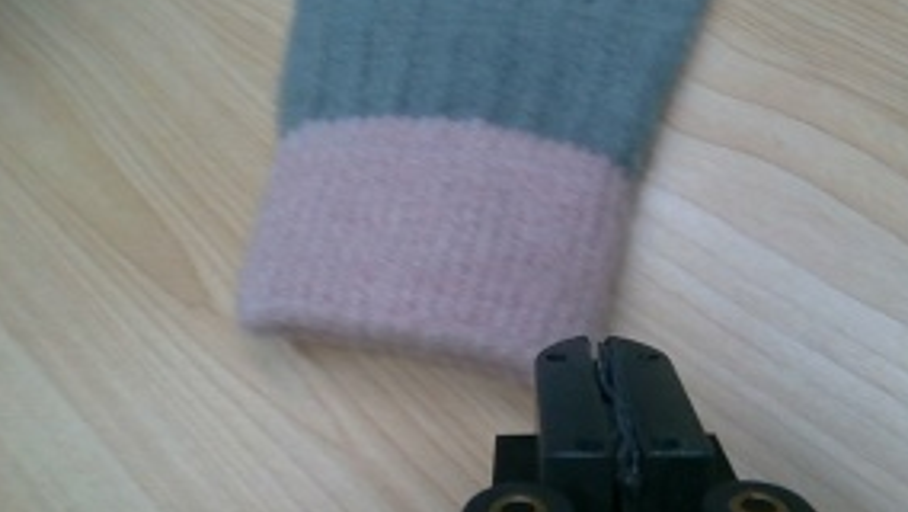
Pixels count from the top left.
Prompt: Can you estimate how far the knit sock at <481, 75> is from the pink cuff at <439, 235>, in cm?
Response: 4.4 centimeters.

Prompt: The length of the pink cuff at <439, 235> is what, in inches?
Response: 3.4 inches.

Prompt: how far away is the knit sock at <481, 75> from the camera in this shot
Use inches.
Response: 6.7 inches.

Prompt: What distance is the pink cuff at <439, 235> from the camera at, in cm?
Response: 15.8 centimeters.

